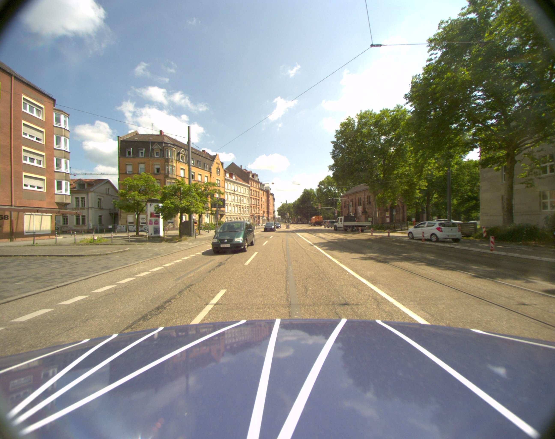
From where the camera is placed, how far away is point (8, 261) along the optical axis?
977cm

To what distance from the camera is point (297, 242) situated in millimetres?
15875

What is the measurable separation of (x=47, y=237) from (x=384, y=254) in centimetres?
3399

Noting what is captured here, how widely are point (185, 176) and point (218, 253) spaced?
128ft

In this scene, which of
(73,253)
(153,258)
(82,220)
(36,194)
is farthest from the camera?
(82,220)

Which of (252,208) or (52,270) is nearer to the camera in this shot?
(52,270)

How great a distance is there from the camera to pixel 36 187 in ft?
69.7

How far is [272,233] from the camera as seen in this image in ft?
90.0

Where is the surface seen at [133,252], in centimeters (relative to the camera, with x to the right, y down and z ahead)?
(-921, 193, 1239)

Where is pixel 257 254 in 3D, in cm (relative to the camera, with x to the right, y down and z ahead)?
(-108, 169, 1015)

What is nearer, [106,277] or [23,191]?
[106,277]

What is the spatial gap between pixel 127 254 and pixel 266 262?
363 inches

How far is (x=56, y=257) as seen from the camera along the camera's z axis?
10.2m

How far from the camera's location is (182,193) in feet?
60.3

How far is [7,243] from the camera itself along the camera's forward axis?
59.5 feet

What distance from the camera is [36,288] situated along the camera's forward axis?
5.71 metres

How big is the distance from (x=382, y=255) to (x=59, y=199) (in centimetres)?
3453

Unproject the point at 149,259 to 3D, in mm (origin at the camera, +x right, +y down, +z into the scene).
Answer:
(-6560, 1944, 9918)

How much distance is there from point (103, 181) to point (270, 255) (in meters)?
49.6

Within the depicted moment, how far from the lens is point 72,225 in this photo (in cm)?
3801

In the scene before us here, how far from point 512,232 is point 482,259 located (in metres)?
9.18

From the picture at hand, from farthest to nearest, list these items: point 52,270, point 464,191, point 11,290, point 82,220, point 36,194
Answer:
point 464,191
point 82,220
point 36,194
point 52,270
point 11,290
